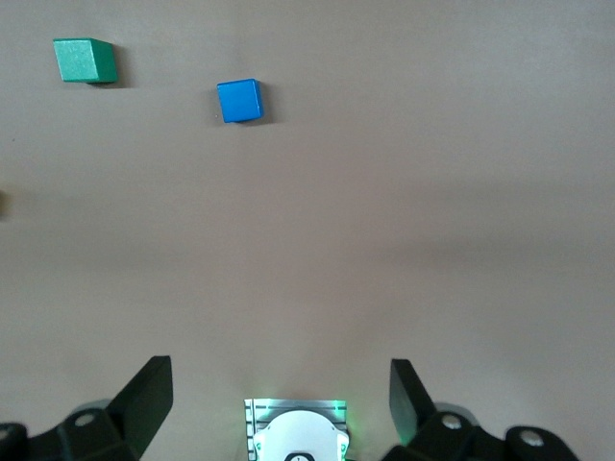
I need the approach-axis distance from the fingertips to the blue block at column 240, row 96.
Roughly 13.5 in.
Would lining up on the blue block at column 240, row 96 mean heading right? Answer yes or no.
No.
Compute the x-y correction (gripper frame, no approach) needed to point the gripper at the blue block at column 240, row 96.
Left by 3.0 in / up by 7.8 in.
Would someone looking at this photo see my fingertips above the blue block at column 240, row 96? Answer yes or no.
No.
